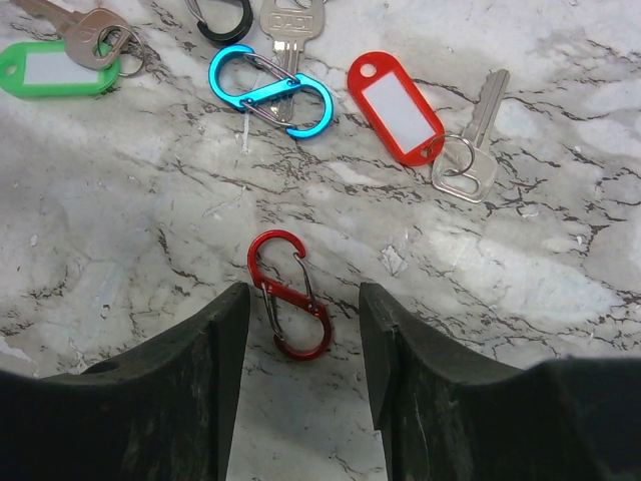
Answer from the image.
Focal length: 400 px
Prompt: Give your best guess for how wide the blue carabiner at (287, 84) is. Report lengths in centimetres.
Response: approx. 2.0 cm

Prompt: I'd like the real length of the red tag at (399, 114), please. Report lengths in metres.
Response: approx. 0.049 m

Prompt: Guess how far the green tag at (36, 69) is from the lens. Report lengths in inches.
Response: approx. 6.1 in

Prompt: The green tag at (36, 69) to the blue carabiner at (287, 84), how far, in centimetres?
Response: approx. 10.1 cm

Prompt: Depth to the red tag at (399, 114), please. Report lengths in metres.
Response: approx. 0.151 m

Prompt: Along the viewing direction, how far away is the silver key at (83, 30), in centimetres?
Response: approx. 15.3 cm

